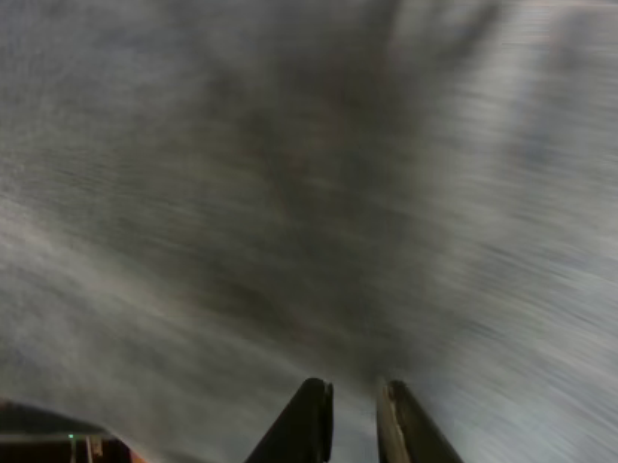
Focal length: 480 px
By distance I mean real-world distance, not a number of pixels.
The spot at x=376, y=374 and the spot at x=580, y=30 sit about 4.3 inches from each other.
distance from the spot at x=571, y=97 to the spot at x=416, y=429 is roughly 4.0 inches
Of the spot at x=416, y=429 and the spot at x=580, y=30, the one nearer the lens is the spot at x=416, y=429.
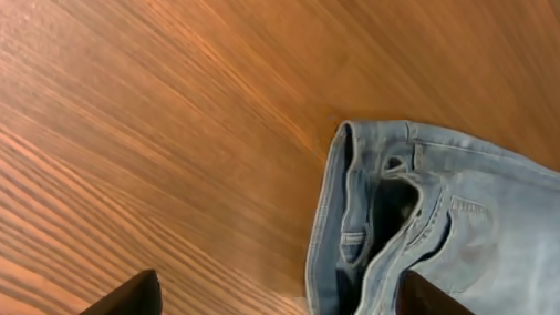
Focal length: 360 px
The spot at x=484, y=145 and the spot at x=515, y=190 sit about 3.0 inches from each other.
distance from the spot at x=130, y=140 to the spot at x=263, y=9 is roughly 6.0 inches
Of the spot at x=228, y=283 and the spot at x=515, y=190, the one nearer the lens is the spot at x=228, y=283.
